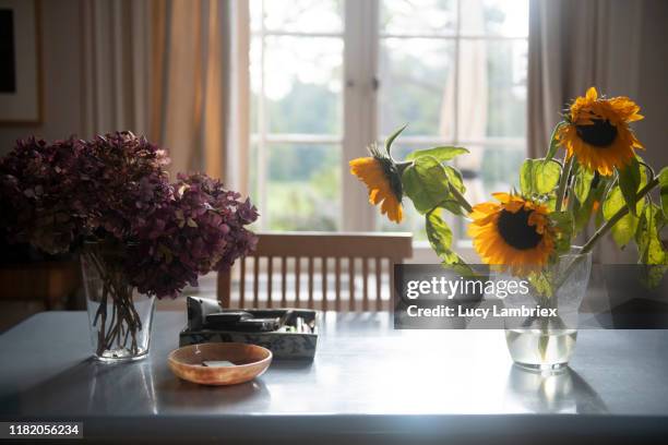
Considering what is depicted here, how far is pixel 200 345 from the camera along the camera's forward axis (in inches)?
46.9

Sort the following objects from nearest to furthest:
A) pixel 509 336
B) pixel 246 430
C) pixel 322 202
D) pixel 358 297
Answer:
pixel 246 430
pixel 509 336
pixel 358 297
pixel 322 202

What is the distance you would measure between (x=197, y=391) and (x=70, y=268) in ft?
5.79

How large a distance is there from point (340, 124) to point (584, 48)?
106 cm

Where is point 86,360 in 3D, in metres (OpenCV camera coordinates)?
(-0.44, 0.25, 1.23)

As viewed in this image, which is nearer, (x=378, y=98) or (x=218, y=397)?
(x=218, y=397)

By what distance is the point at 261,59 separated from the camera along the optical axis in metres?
3.00

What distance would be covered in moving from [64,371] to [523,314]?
0.77 metres

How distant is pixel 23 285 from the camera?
2.53m

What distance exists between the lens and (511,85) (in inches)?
122

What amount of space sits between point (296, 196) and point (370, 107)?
20.6 inches

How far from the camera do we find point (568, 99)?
9.25 feet

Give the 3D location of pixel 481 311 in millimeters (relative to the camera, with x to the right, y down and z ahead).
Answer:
(380, 228, 1762)

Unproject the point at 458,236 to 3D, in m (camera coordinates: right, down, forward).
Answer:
(0.57, 0.06, 3.12)

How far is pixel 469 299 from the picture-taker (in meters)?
2.00

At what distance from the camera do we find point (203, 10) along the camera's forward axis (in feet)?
9.12

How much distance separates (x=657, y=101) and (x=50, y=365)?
2669mm

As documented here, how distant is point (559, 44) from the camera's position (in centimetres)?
279

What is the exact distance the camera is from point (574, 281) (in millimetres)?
1081

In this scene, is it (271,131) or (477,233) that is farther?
(271,131)

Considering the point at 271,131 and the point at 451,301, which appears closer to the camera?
the point at 451,301

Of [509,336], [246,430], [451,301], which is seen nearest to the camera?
[246,430]

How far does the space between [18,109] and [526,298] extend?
8.30 ft
